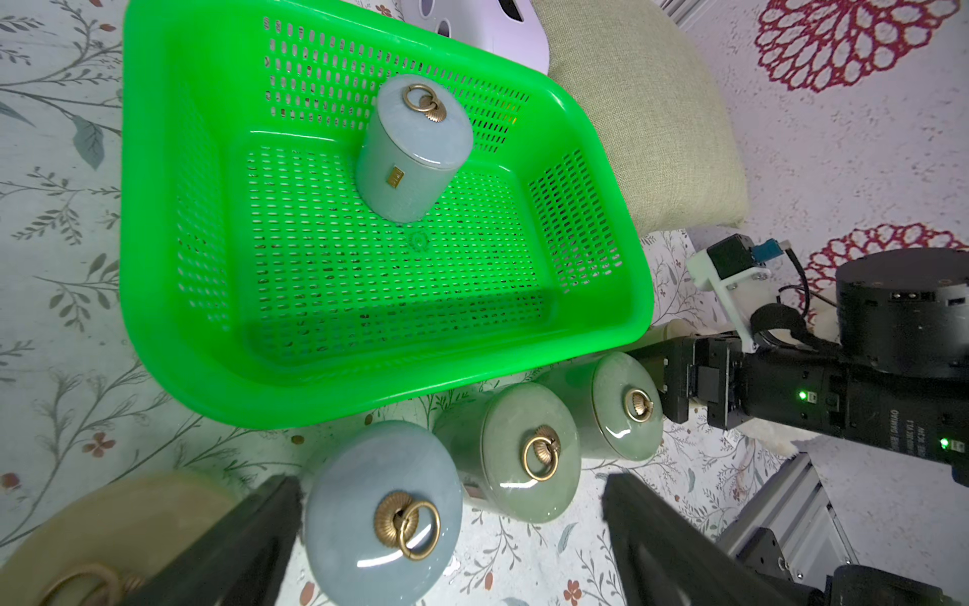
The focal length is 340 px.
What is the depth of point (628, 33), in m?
0.39
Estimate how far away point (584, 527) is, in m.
0.32
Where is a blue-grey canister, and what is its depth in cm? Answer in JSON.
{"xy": [382, 514], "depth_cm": 15.5}
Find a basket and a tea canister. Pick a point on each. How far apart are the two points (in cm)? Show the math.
Basket: pixel (367, 390), depth: about 16.8 cm
Tea canister: pixel (414, 152), depth: about 24.4 cm
Offset in the image plane: about 14.2 cm
Depth offset = 24.4 - 16.8 = 7.6 cm
Total distance = sqrt(offset in the image plane^2 + depth offset^2) = sqrt(14.2^2 + 7.6^2) = 16.1 cm
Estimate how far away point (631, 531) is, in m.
0.09
